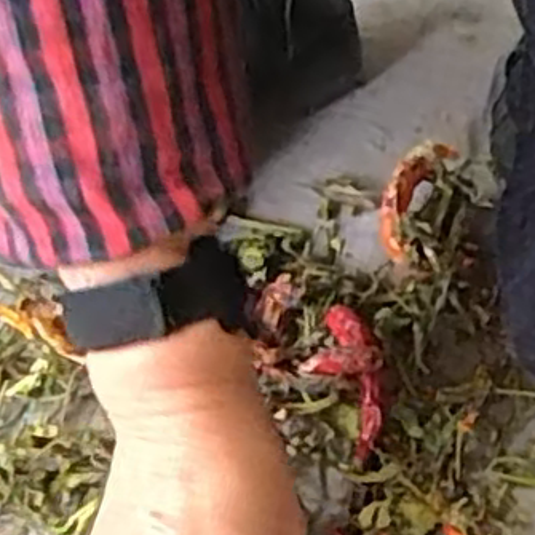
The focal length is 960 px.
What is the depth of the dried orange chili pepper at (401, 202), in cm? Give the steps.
Opposite edges: (446, 144), (387, 260)
Physical span ≈ 7.2 cm
Span in pixels = √((446 − 387)² + (260 − 144)²) = 130 px
Distance = focal length × physical span ÷ span in pixels = 960 × 7.2 ÷ 130 = 53.2 cm
